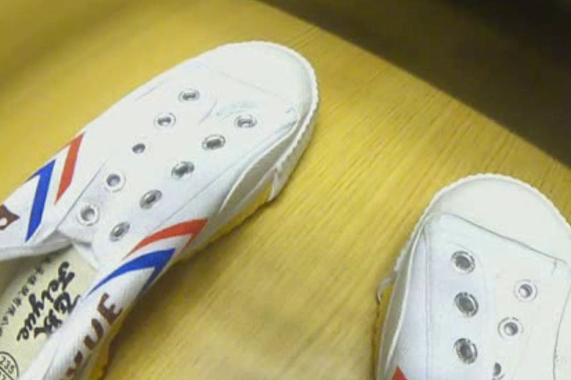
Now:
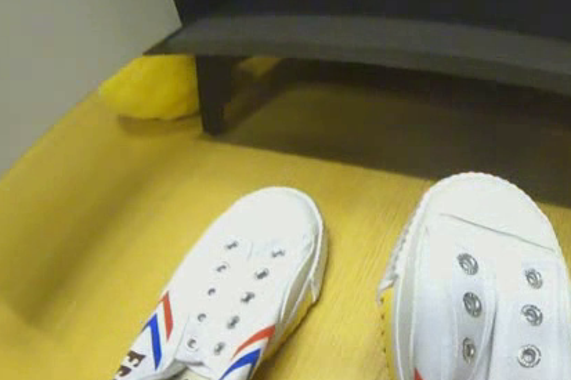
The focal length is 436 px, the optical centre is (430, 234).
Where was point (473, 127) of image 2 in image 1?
[518, 60]
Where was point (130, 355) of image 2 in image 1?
[0, 212]
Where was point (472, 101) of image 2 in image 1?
[528, 38]
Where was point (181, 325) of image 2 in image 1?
[82, 185]
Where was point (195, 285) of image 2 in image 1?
[121, 134]
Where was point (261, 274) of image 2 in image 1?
[214, 143]
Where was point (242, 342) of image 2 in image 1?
[154, 231]
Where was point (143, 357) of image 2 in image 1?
[15, 217]
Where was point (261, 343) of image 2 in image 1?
[179, 240]
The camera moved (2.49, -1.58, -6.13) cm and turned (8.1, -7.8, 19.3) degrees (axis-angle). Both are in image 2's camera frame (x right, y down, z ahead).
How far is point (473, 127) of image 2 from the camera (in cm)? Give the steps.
In image 1: (518, 60)
Lens distortion: too large to triangulate
Depth ≈ 34.9 cm
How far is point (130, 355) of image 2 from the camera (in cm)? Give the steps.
In image 1: (0, 212)
Lens distortion: too large to triangulate
Depth ≈ 16.2 cm
